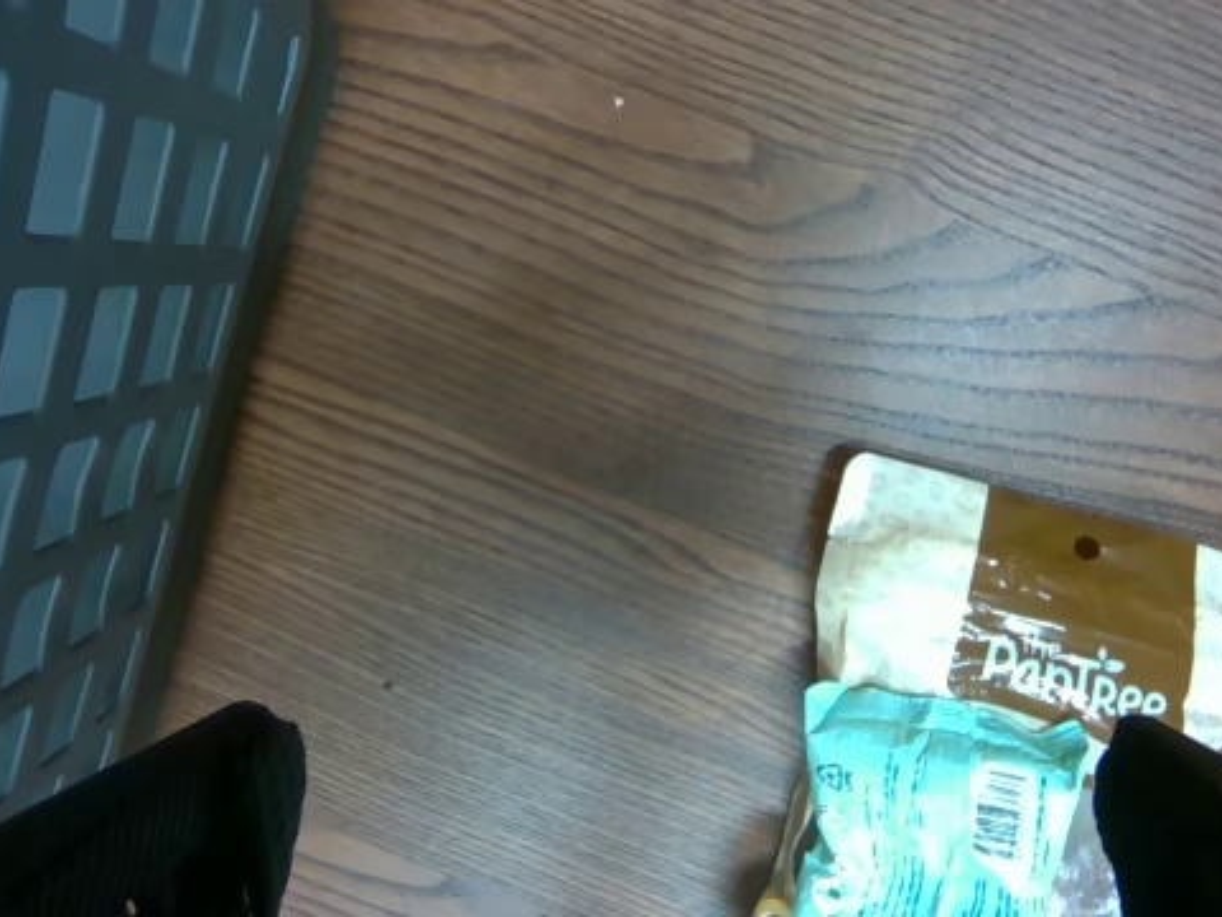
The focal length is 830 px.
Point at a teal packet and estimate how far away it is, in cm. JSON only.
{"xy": [948, 785], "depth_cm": 23.6}
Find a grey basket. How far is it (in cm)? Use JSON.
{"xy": [82, 118], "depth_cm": 14.7}
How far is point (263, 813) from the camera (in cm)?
9.3
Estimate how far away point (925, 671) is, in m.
0.247
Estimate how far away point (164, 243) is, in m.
0.186
